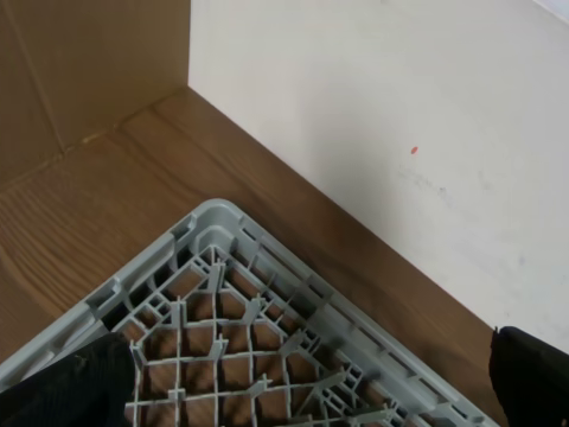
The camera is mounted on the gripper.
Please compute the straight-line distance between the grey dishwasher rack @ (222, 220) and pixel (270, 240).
6.4 cm.

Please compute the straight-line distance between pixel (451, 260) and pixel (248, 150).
33.4 cm.

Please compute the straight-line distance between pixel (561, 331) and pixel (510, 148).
26.0 cm.

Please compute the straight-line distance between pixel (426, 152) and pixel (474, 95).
8.6 cm.

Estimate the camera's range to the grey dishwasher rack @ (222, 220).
43.8 cm.

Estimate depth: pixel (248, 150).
59.6 cm.

